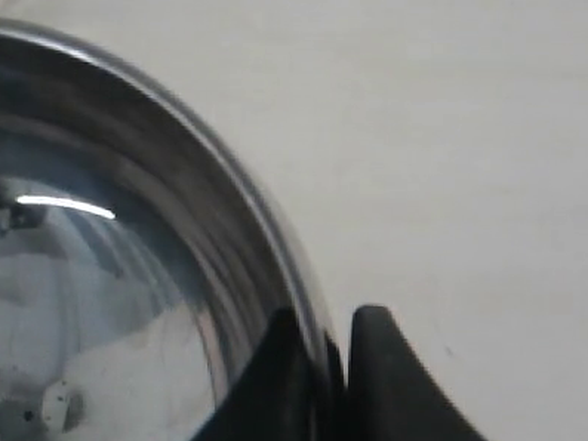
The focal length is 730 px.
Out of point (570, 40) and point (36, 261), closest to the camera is point (36, 261).
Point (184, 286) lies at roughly 0.156 m from the camera.
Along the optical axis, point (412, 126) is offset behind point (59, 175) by 0.127 m.
